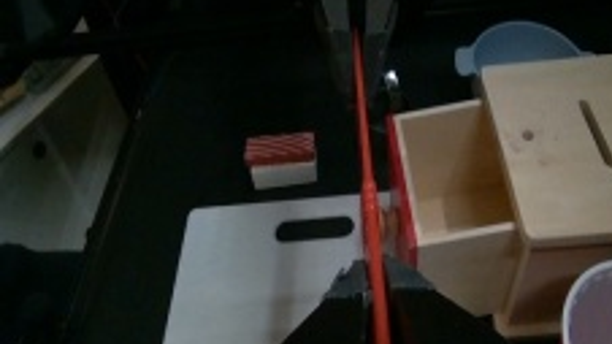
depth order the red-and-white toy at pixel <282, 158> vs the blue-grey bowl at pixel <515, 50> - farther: the blue-grey bowl
